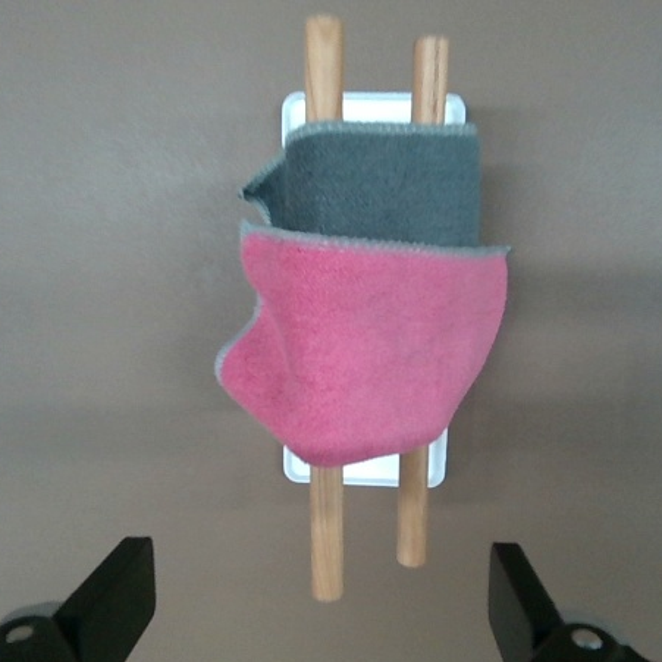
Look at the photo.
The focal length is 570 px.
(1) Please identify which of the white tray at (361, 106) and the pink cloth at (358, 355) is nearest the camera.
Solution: Depth-wise, of the white tray at (361, 106) and the pink cloth at (358, 355), the nearer is the pink cloth.
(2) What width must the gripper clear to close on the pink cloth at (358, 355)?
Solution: The pink cloth at (358, 355) is roughly 12.0 centimetres across.
